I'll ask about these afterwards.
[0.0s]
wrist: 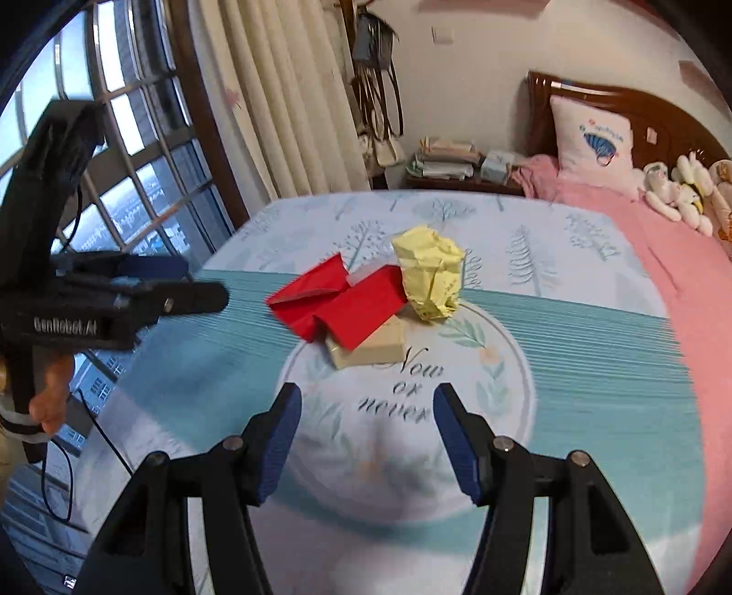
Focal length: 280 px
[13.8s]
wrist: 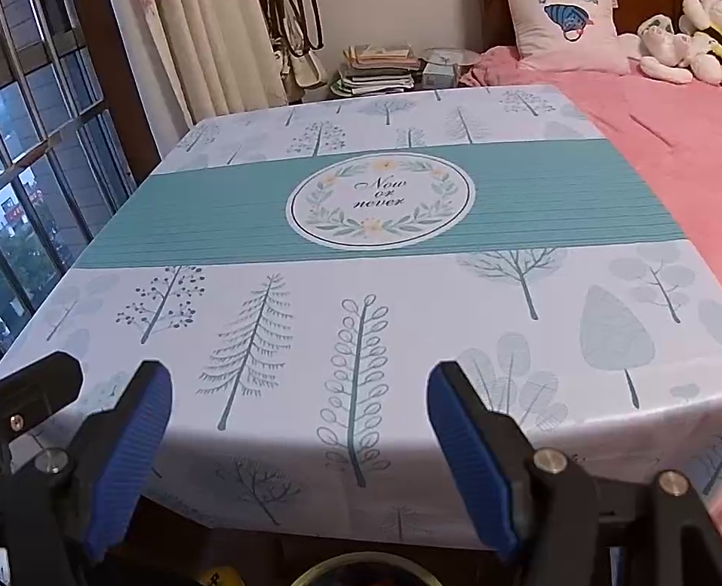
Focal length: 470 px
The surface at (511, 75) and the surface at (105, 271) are 1.16 metres apart.
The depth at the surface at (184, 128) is 0.91 metres.
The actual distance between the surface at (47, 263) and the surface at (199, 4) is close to 0.64 metres.
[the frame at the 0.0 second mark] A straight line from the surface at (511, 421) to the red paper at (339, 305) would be 0.15 metres long.
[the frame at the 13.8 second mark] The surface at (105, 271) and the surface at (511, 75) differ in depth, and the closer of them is the surface at (105, 271).
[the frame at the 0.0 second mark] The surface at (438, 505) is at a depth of 0.14 metres.
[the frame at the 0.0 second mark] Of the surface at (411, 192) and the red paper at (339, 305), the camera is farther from the surface at (411, 192).
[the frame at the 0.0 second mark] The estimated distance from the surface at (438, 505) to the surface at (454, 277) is 0.17 metres.
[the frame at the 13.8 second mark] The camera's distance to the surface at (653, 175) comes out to 0.69 metres.
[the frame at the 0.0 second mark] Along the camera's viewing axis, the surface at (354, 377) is 0.22 metres out.
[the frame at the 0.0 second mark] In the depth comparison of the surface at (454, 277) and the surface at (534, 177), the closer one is the surface at (454, 277).
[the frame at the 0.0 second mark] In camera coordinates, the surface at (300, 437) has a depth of 0.19 metres.
